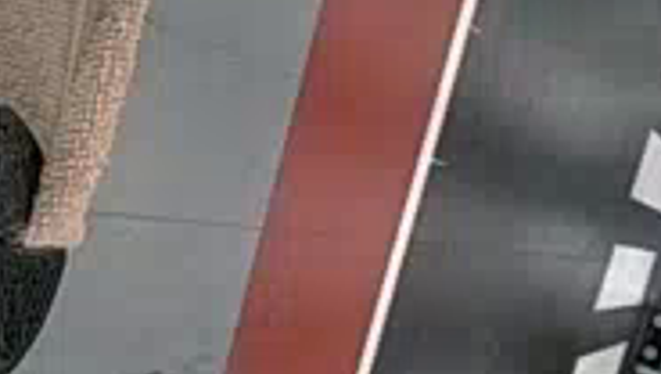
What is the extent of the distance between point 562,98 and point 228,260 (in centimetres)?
255.6

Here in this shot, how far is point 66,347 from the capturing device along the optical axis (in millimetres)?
1683

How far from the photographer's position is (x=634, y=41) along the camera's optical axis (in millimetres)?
4979

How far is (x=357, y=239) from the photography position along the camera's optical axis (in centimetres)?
266.7

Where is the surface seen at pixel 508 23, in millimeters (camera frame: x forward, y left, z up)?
(3281, -733, 672)

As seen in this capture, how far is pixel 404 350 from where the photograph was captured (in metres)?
3.256

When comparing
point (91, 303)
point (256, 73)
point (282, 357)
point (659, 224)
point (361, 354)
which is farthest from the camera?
point (659, 224)

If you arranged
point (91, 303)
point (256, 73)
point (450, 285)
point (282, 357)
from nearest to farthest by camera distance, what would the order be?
point (91, 303)
point (256, 73)
point (282, 357)
point (450, 285)

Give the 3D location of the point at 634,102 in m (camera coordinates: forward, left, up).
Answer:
(5.410, -2.081, 0.573)

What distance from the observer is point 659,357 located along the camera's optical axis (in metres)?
8.471

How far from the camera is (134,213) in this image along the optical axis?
1.769 m

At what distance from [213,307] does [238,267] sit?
13.0 cm

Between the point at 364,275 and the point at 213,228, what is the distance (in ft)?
2.946

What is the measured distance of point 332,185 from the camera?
2.448m

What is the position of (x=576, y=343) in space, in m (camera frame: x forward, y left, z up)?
(5.926, -1.883, -1.204)

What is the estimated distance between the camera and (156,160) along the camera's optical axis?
178.7 centimetres

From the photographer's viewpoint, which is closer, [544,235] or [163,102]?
[163,102]

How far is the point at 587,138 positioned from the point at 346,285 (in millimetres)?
2571

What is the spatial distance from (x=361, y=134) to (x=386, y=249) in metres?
0.547

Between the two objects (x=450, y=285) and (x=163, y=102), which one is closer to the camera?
(x=163, y=102)

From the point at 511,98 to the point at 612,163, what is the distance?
7.095 ft

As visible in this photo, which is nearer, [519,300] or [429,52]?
[429,52]

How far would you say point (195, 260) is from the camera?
1988 millimetres
